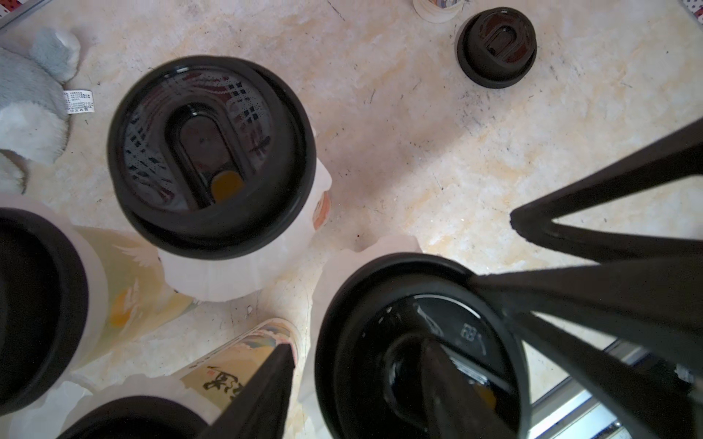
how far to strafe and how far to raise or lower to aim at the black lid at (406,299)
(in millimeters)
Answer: right: 20; up: 16
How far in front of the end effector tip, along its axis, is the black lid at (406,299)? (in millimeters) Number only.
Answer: 12
